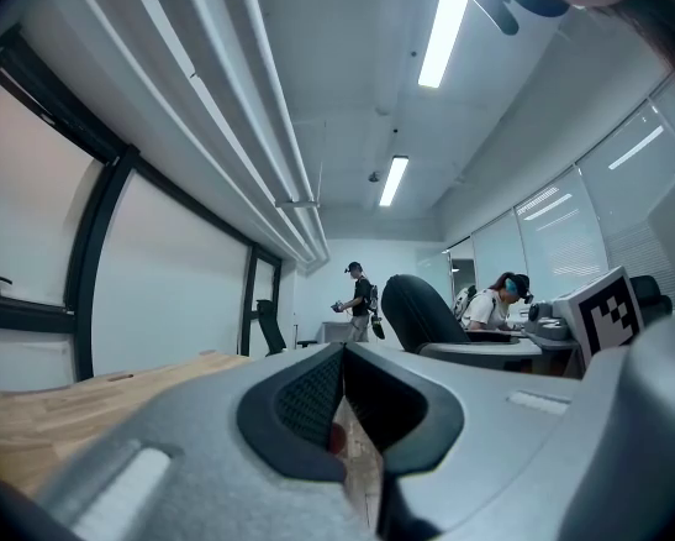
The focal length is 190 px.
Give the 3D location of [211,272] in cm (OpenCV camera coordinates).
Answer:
(-117.2, 3.5, 155.7)

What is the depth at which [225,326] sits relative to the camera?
178.9 centimetres

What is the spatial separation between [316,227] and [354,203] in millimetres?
2153

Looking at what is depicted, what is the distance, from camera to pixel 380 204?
313.4cm

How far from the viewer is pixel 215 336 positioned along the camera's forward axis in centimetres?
161.9

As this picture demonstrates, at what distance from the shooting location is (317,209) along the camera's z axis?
14.388ft

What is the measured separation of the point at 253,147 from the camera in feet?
3.121

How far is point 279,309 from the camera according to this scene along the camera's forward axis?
299.9 cm

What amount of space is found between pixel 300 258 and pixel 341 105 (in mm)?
2549

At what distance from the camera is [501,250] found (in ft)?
7.770

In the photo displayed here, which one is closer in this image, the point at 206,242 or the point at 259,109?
the point at 259,109

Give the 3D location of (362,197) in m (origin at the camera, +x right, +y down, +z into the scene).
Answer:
(0.535, -1.595, 3.817)

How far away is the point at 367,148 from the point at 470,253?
124.07 inches

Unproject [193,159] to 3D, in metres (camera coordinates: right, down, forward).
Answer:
(-0.873, -0.640, 0.838)

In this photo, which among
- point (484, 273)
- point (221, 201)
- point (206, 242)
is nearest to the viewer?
point (221, 201)

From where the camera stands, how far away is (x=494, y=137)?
1989 mm

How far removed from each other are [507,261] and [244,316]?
12.412 feet

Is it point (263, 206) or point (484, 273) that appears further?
point (484, 273)

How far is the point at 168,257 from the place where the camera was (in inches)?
41.28

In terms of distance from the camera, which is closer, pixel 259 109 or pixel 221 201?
pixel 259 109

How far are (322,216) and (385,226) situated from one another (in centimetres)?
153.7

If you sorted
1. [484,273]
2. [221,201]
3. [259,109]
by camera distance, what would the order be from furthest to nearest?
[484,273] → [221,201] → [259,109]

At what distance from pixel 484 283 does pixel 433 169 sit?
89.52 inches
